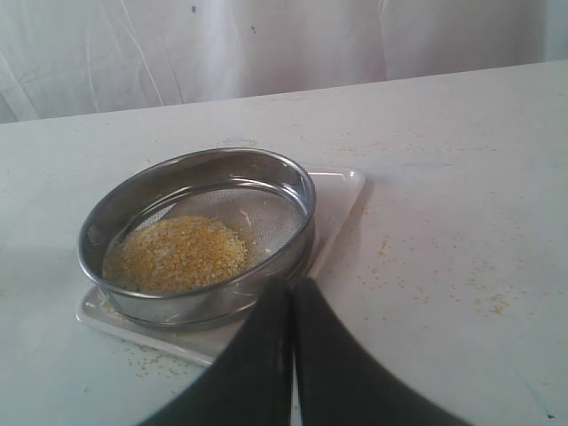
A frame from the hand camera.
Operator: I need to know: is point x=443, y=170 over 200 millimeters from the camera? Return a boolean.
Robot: True
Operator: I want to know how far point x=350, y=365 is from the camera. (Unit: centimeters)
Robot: About 7.4 centimeters.
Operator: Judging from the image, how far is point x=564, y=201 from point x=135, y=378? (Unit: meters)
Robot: About 0.378 meters.
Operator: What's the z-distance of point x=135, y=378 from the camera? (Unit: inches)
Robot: About 12.4 inches.
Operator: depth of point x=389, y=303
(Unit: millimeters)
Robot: About 327 millimeters.
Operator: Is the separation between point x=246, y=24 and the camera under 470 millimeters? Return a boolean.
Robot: False
